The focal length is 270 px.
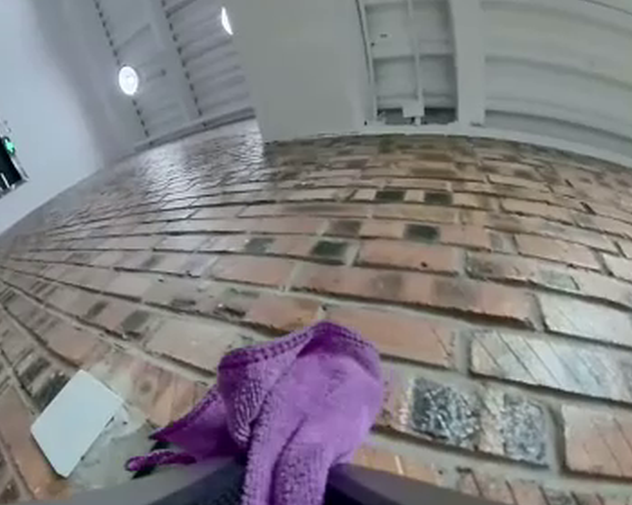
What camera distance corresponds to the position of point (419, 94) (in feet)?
3.797

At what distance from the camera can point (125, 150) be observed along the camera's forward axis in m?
4.406

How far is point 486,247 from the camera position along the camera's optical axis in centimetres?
31.7

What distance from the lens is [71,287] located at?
15.61 inches

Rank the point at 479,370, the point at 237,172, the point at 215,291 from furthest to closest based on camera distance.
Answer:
the point at 237,172, the point at 215,291, the point at 479,370

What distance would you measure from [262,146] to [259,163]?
292 mm

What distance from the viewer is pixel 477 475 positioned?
118 millimetres

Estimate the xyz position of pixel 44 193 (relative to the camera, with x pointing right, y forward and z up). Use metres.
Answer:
(-4.229, 3.222, 1.244)

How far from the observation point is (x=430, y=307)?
0.243 m

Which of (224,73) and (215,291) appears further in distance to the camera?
(224,73)

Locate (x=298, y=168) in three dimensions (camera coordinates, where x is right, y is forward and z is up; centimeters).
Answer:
(-4.0, 70.4, 21.4)

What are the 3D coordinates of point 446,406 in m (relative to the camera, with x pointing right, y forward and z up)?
(0.093, 0.160, -0.100)

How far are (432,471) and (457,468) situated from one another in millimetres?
16

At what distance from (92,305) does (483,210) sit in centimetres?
60.9

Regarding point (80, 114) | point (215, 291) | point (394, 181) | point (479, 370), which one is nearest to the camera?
point (479, 370)

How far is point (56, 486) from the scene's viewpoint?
0.341 feet

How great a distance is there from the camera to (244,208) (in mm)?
526

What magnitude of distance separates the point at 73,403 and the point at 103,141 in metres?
5.667

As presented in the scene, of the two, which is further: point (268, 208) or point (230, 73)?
point (230, 73)

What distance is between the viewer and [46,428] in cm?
14.3

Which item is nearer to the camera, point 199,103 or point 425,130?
point 425,130

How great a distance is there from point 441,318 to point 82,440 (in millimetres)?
332

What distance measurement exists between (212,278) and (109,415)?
0.201m
